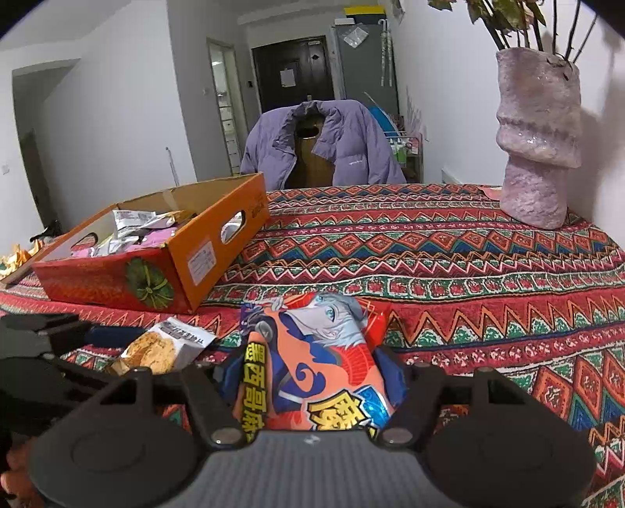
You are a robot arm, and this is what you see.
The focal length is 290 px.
[INFO] depth to pixel column 488, row 172 (metres): 0.71
[INFO] more distant of pixel column 319, row 376 / pixel column 159, row 172: pixel column 159, row 172
[INFO] range to pixel column 209, row 52 (metres): 2.43
[INFO] nearer of pixel column 115, row 126 and pixel column 216, row 333: pixel column 216, row 333
[INFO] measured depth of pixel column 262, row 47 (metres): 3.39
